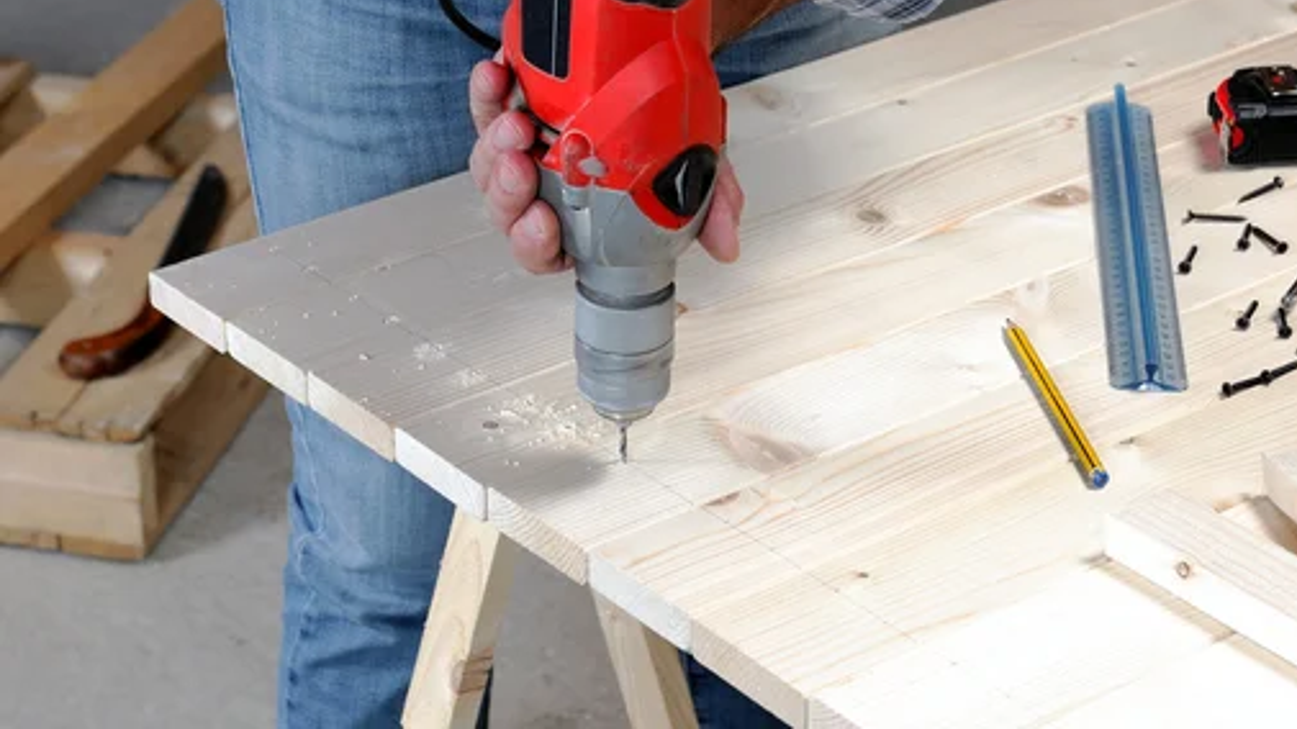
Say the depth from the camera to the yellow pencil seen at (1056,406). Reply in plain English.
Its depth is about 1.63 m.
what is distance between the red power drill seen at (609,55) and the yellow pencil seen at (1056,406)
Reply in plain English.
0.30 m
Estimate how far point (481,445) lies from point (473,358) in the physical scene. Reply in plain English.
Best guess: 0.08 m.
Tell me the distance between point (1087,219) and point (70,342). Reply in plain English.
I'd say 1.15 m.
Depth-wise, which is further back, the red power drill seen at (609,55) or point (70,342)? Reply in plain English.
Point (70,342) is deeper.
